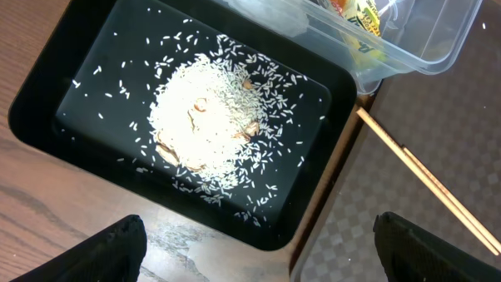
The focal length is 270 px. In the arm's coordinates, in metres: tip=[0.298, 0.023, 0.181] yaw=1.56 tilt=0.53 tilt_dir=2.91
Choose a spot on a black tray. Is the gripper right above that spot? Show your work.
Black tray: at (77, 136)
Spot straight below the gripper: (234, 175)
Error right in the image ≈ -0.156 m
Error up in the image ≈ 0.038 m
Image right, in the arm's axes = (cos(yaw), sin(yaw)) = (cos(1.56), sin(1.56)) = (0.011, 1.000)
Image up, in the arm's axes = (-sin(yaw), cos(yaw)) = (-1.000, 0.011)
Move = error right · image right + error up · image up = -0.156 · (0.011, 1.000) + 0.038 · (-1.000, 0.011) = (-0.040, -0.156) m
New position = tip + move = (0.298, 0.023) + (-0.040, -0.156) = (0.258, -0.133) m
Distance to move = √((-0.040)² + (-0.156)²) = 0.161 m
Lined up (within 0.02 m)? 0.161 ≥ 0.02, so no
